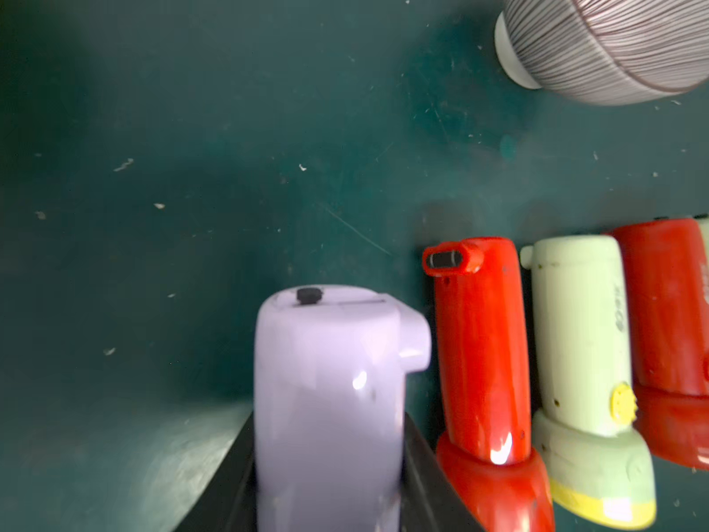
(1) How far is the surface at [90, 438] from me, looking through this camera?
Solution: 10.7 cm.
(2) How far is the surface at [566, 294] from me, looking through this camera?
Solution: 15.9 cm.
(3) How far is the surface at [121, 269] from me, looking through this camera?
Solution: 11.1 cm.
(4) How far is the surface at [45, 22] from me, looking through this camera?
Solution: 10.1 cm.
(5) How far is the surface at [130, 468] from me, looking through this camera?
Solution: 11.2 cm.
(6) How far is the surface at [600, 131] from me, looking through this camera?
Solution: 20.8 cm.
